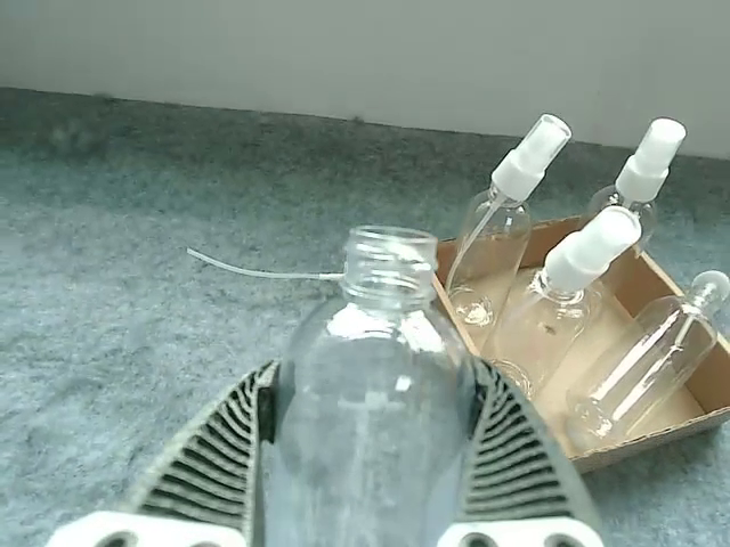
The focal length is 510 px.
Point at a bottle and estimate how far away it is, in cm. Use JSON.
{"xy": [376, 381], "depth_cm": 10.6}
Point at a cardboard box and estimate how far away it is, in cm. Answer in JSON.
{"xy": [708, 396], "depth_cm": 31.8}
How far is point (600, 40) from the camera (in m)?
0.44
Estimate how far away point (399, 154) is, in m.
0.48
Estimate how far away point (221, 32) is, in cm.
46.2
